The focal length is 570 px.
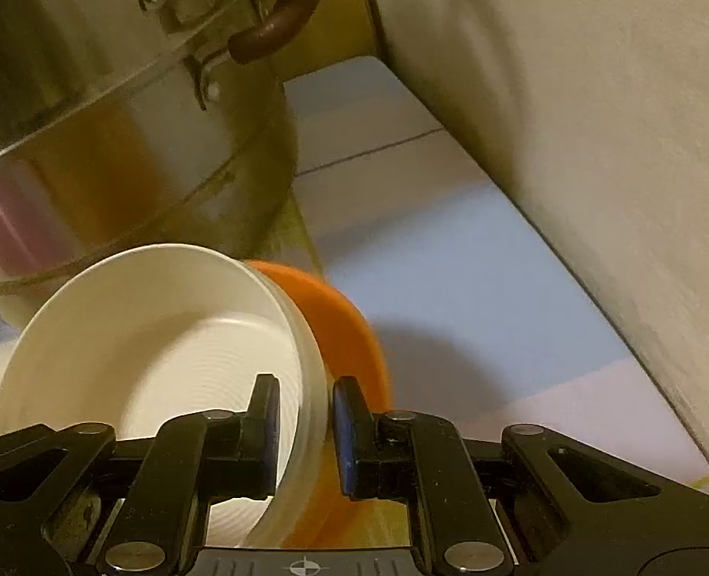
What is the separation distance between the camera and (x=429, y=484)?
76 millimetres

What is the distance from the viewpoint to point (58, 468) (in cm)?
7.5

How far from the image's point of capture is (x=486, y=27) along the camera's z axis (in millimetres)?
301

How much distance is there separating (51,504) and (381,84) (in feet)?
1.514

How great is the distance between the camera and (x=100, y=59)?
0.214m

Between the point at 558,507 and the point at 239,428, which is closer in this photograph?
the point at 558,507

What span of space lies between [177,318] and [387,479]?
0.125m

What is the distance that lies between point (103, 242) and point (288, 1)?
14.7 cm

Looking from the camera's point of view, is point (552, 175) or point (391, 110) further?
point (391, 110)

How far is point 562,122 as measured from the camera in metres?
0.264

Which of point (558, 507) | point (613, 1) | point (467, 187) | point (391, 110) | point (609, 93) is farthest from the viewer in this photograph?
point (391, 110)

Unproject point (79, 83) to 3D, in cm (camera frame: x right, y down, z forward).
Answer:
(-11.6, -8.6, 21.4)

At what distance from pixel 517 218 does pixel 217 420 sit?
26.9cm

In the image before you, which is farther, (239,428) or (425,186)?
(425,186)

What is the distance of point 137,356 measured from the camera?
0.641 ft

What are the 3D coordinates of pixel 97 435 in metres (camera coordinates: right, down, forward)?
(-0.042, 0.025, 0.087)

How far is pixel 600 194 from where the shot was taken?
0.254 meters

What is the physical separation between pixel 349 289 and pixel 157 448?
9.54 inches

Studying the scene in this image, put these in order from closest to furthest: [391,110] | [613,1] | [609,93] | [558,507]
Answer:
[558,507]
[613,1]
[609,93]
[391,110]

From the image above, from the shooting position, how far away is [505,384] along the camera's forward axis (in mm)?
260

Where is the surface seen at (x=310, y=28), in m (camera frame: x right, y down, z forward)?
(-0.037, -0.237, 0.491)

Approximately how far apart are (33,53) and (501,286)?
252mm

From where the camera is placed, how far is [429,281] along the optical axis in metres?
0.314
